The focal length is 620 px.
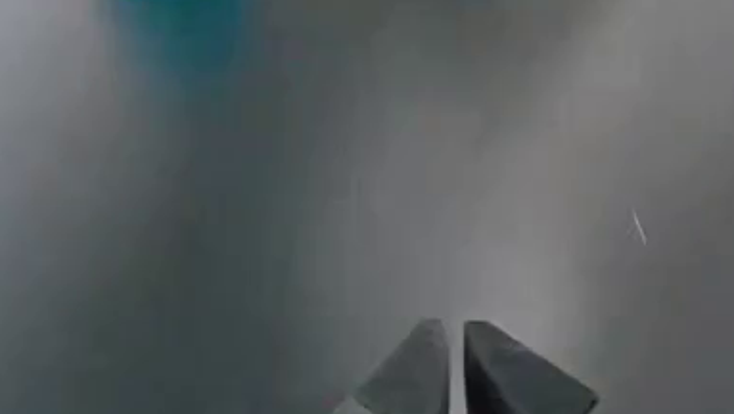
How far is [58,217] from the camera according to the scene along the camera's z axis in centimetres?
20.7

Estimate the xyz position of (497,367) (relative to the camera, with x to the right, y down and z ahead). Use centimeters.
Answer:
(1.8, 2.2, 8.3)

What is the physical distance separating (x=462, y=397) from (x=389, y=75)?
16.0cm

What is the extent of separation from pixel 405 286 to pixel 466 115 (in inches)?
2.79

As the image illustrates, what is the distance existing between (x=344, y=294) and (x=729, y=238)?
140 mm

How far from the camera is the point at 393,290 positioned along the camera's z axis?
0.664 ft

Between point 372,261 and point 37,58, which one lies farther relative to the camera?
point 37,58

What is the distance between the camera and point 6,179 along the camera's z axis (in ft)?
0.694

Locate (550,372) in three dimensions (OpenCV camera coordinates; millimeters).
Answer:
(24, 22, 80)

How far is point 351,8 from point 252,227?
9.9 cm

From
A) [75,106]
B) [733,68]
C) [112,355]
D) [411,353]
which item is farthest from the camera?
[733,68]

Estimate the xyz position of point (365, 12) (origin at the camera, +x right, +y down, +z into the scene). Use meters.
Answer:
(0.000, -0.076, 0.249)

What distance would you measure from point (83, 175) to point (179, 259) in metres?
0.045

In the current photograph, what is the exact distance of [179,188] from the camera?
0.213m

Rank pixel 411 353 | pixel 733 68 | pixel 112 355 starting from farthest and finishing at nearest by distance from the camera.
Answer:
pixel 733 68
pixel 112 355
pixel 411 353

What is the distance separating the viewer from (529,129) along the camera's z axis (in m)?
0.230

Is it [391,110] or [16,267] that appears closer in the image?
[16,267]

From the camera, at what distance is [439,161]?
0.730 ft

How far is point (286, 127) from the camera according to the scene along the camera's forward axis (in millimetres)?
225

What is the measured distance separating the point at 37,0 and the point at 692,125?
255 millimetres

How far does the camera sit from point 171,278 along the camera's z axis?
20.0 cm

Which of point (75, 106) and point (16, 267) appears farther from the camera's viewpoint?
point (75, 106)

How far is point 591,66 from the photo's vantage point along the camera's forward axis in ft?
0.802
